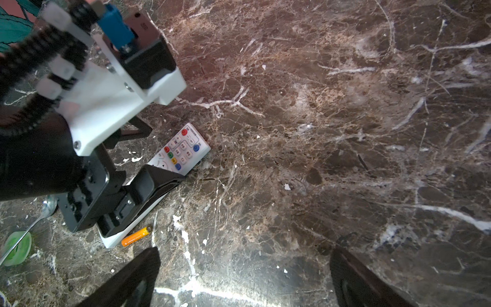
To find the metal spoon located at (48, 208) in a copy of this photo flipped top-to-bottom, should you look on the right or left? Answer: left
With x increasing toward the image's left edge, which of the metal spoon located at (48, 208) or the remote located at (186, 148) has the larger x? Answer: the metal spoon
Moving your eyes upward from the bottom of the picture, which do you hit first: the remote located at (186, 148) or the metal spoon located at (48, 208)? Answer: the metal spoon
